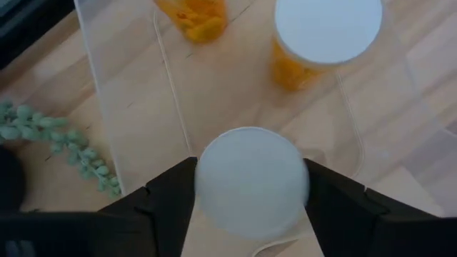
Straight-line distance, gripper fingertips to the round white cap at (x=251, y=174) in cm? Answer in JSON. -> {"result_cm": 2.3}
